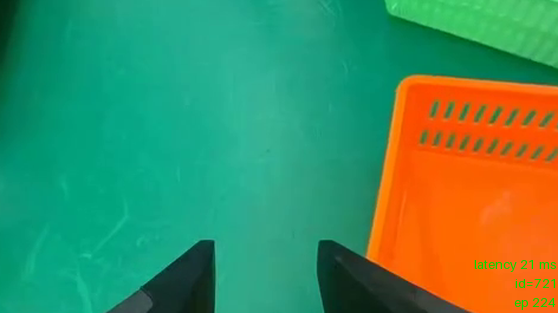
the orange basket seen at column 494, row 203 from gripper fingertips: 0.171 meters
